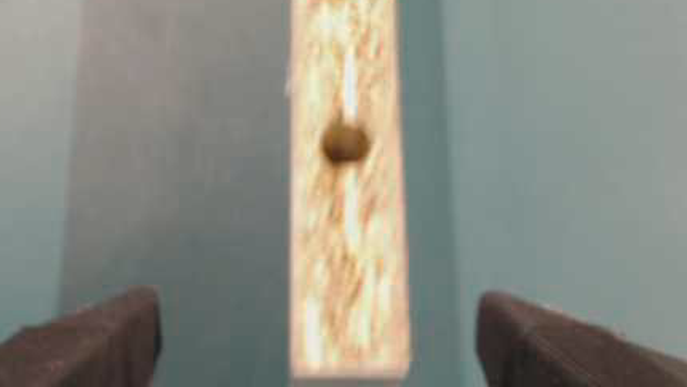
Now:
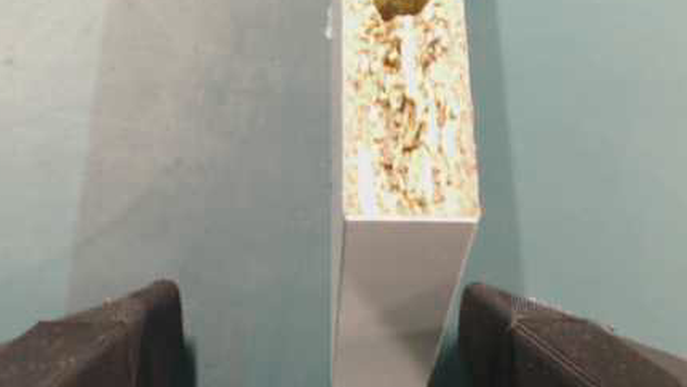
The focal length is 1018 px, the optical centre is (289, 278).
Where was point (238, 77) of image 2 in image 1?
[210, 156]
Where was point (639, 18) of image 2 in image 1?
[564, 98]
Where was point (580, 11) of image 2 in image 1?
[513, 92]
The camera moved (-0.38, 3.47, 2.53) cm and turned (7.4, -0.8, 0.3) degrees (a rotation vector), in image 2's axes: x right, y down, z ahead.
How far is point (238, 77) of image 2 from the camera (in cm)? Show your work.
Same point in image 1: (210, 156)
Lens distortion: small
Corrected for the turn = (210, 156) rotated by (-7.4, 0.8, -0.3) degrees = (225, 288)
Disparity in y = 288 - 77 = 211 px
Pixels from centre = 288 - 278 = 10 px
Depth = (focal length · move down - pixels from centre · move ahead) / disparity = (1018 · 3.47 - 10 · 2.53) / 211 = (3532.46 - 25.3) / 211 = 3507.16 / 211 = 16.6 cm
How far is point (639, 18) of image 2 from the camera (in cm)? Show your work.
Same point in image 1: (564, 98)
Lens distortion: small
Corrected for the turn = (564, 98) rotated by (-7.4, 0.8, -0.3) degrees = (575, 229)
Disparity in y = 229 - 18 = 211 px
Pixels from centre = 229 - 278 = -49 px
Depth = (focal length · move down - pixels from centre · move ahead) / disparity = (1018 · 3.47 - (-49) · 2.53) / 211 = (3532.46 - (-123.97)) / 211 = 3656.43 / 211 = 17.3 cm
